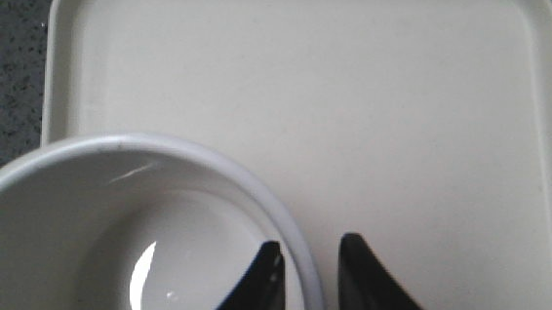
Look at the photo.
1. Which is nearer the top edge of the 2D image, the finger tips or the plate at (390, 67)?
the plate at (390, 67)
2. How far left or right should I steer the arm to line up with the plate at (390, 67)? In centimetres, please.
right by 3.4cm
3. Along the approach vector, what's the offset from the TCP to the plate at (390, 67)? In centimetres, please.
approx. 12.2cm
